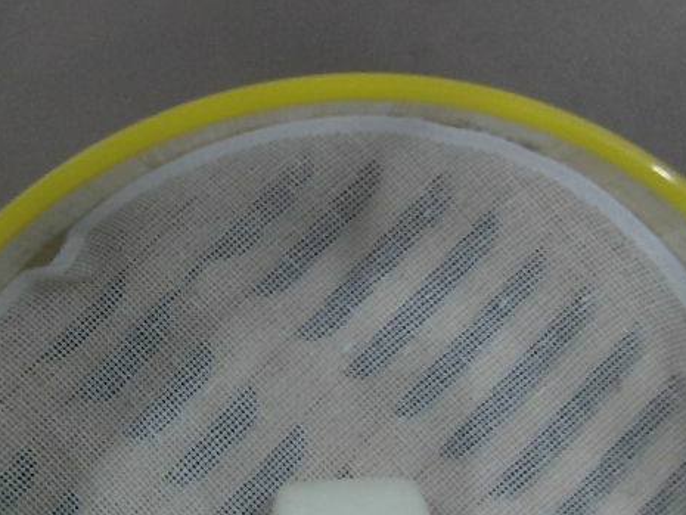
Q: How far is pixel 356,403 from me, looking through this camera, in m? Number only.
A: 0.171
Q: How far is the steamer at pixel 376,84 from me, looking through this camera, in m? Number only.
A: 0.143
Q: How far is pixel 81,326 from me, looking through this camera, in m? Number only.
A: 0.161
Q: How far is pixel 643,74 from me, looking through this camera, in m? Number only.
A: 0.214
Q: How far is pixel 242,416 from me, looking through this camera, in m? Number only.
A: 0.168
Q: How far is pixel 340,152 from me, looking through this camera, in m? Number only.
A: 0.162
